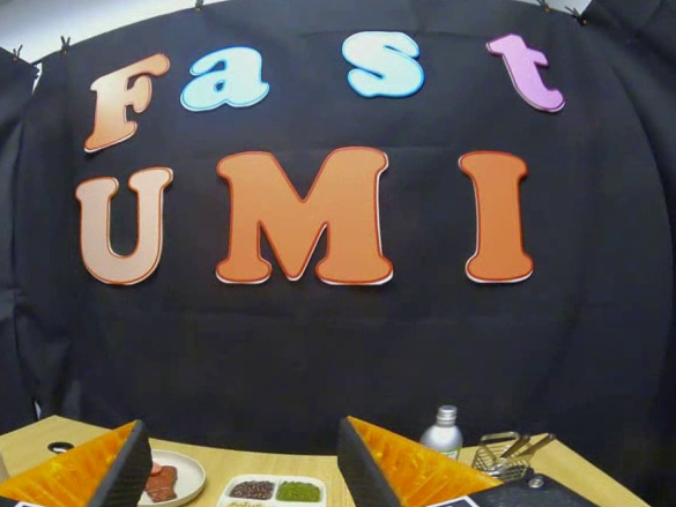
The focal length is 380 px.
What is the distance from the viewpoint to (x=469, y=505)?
68 mm

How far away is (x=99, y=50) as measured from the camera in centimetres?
100.8

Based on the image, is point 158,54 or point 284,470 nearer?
point 284,470

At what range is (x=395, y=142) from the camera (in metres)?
0.829

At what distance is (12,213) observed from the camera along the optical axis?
2.885 feet

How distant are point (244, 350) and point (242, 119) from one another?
0.638 metres

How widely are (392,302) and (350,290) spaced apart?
9.0cm

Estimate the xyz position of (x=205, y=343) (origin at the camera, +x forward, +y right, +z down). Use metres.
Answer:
(0.787, -0.291, 0.233)

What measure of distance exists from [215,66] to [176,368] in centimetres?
94.8

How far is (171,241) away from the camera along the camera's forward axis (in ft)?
2.735

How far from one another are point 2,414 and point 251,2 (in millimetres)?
1693

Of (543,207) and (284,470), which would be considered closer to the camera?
(284,470)

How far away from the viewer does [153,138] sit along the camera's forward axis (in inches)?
35.20

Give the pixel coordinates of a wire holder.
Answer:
(503, 455)

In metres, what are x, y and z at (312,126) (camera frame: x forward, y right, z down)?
(0.852, -0.047, -0.343)

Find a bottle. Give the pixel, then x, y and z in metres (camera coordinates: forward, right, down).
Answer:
[444, 432], at (0.426, 0.151, 0.255)

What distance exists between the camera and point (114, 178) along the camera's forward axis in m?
0.887

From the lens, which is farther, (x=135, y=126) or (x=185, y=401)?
(x=135, y=126)

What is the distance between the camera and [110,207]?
87.2cm
